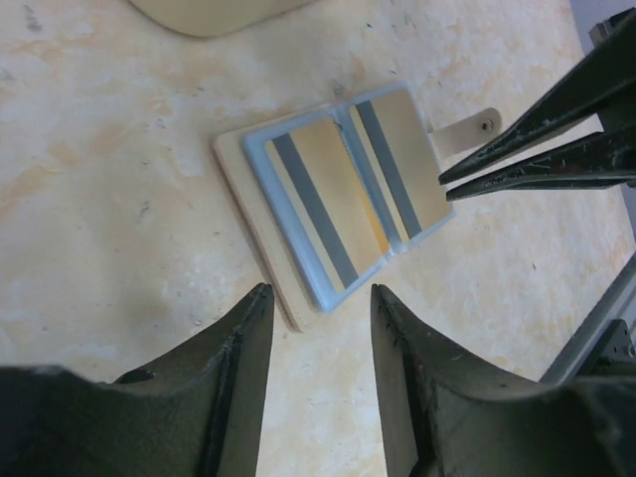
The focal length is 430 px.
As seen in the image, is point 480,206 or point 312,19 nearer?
point 312,19

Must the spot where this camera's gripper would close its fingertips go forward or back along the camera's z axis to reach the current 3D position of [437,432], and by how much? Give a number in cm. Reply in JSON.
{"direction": "back", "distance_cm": 8.9}

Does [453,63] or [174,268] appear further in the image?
[453,63]

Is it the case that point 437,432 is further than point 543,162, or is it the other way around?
point 543,162

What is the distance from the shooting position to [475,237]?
0.33 metres

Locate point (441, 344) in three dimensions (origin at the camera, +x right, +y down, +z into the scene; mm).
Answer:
(27, 23, 93)

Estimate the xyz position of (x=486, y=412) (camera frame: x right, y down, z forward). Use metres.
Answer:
(0.017, 0.018, 0.044)

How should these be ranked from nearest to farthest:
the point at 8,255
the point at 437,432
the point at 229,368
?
the point at 437,432
the point at 229,368
the point at 8,255

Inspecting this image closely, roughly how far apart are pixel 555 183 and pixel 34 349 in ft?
0.70

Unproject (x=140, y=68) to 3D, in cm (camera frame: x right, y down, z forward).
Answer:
(-7.8, -7.5, 18.7)

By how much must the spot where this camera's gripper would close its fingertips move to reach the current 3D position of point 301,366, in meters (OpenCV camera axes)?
(-0.009, 0.045, 0.068)

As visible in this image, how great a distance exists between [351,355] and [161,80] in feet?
0.55

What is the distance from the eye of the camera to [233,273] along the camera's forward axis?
0.660ft

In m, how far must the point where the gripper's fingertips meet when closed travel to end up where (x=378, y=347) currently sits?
0.03

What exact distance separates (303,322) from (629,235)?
1.742ft

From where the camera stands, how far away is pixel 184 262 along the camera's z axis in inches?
7.38

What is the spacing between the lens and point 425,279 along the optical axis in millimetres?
285

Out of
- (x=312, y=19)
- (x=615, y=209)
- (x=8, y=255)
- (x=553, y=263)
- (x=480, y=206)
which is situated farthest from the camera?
(x=615, y=209)

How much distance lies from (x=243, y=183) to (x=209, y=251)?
0.119ft

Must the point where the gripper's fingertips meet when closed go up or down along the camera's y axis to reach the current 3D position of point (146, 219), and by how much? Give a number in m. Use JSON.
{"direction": "up", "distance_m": 0.028}

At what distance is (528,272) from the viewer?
0.37 metres

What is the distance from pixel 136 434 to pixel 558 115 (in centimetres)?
17.3

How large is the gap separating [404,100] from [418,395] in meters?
0.23

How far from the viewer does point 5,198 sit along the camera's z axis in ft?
0.50

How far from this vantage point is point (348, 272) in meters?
0.23

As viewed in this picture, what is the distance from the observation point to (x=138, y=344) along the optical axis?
17.2 cm

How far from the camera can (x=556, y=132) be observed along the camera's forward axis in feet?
0.56
